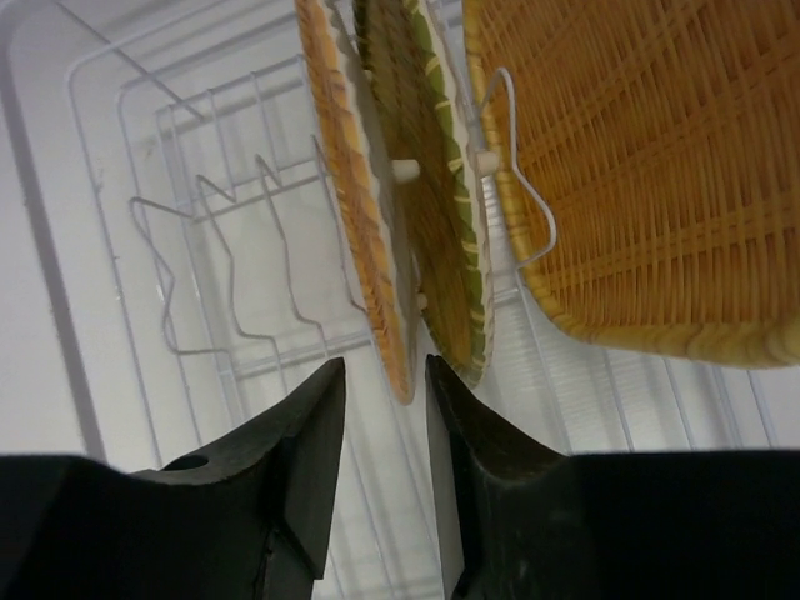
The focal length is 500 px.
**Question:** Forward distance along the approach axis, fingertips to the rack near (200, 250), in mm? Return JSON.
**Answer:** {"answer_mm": 161}

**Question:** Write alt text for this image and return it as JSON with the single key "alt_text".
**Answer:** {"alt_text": "Dark gripper fingers near plate-like items standing in a white wire rack, next to a woven basket"}

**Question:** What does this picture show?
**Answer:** A gripper's two dark fingers point toward a white wire rack holding two thin, woven-patterned plate-like items, with a woven tan basket beside them.

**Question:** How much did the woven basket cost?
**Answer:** The photo can't tell me its price.

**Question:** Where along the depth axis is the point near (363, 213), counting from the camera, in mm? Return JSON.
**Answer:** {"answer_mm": 133}

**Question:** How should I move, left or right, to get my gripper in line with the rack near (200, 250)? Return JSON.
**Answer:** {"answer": "left"}

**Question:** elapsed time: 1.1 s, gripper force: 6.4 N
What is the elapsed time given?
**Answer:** 1.1 s

